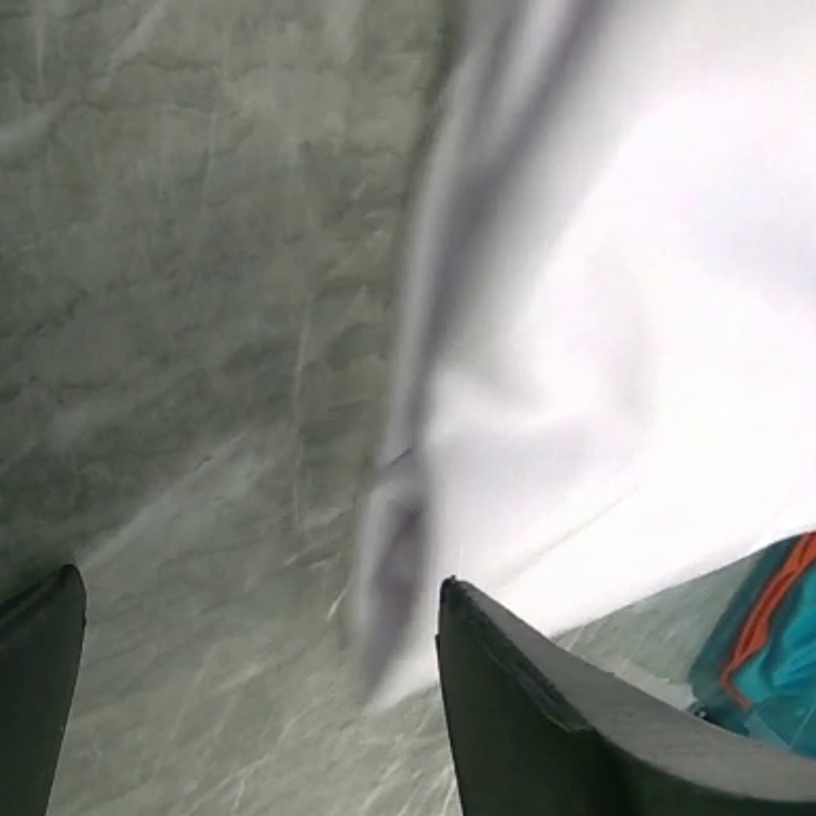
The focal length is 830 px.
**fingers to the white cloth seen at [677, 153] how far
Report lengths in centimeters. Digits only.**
11.9

